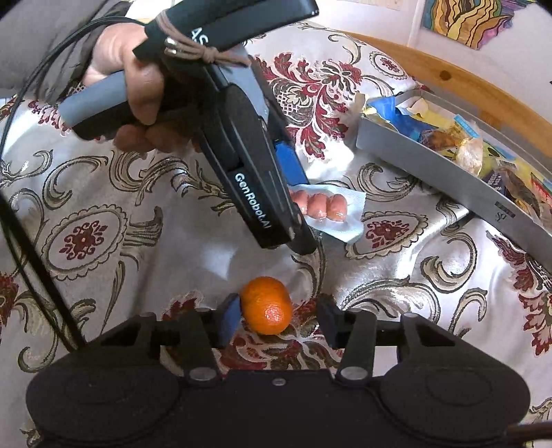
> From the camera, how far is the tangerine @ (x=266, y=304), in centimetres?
14.5 centimetres
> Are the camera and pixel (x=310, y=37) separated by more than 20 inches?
No
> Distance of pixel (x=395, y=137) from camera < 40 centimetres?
Yes
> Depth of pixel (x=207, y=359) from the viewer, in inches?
2.4 inches
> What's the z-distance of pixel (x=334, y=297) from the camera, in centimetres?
16.9 centimetres
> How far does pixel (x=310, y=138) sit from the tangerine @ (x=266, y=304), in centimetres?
18.9 centimetres
